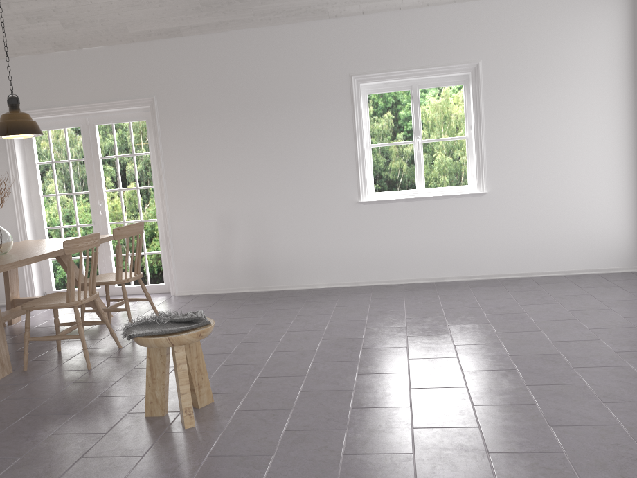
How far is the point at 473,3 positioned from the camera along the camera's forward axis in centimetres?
577

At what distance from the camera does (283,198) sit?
623 centimetres

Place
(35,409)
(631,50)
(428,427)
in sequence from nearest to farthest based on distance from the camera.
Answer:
(428,427) < (35,409) < (631,50)

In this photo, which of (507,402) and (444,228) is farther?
(444,228)

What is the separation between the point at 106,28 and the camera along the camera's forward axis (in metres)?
6.04

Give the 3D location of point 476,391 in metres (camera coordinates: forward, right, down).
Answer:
(3.25, 0.83, 0.80)

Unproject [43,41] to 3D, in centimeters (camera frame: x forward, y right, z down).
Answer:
(619, -280, -201)

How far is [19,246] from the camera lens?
5.50 metres

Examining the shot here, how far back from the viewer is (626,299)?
16.0 feet

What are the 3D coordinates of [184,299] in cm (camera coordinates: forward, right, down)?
(627, -137, 62)

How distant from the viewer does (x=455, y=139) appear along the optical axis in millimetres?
6136

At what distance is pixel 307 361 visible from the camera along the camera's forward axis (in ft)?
13.0

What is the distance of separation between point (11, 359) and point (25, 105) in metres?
3.11

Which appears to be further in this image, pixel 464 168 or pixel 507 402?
pixel 464 168

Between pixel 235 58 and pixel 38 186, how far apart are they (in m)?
2.65

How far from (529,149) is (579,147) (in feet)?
1.47

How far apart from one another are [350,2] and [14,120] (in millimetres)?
3175

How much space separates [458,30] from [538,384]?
3.73m

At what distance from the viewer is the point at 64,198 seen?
266 inches

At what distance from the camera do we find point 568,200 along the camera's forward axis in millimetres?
5894

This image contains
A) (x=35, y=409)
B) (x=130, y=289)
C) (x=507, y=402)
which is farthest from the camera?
(x=130, y=289)

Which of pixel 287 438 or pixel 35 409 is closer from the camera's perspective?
pixel 287 438

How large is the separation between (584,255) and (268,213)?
311 centimetres
